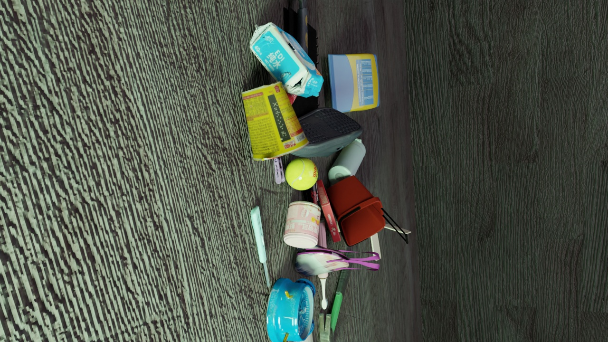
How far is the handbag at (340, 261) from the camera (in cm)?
91.4
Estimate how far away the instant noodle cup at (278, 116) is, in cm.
71.8
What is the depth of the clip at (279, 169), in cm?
83.1
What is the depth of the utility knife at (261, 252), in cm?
75.2
